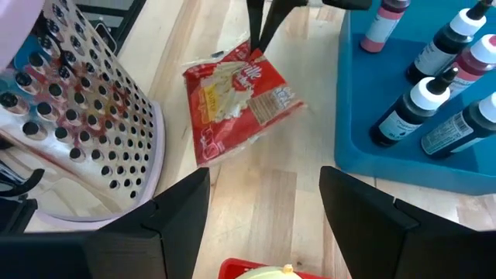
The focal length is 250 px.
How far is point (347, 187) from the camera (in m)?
0.084
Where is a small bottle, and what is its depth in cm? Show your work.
Location: (469, 127)
Opposite edges: (455, 114), (471, 144)
Span in pixels = √((471 - 455)² + (144 - 114)²) = 34 px
True span ≈ 3.4 cm
Distance = focal length × true span / span in pixels = 250 × 3.4 / 34 = 25.0 cm
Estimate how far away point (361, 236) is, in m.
0.076
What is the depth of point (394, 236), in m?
0.062
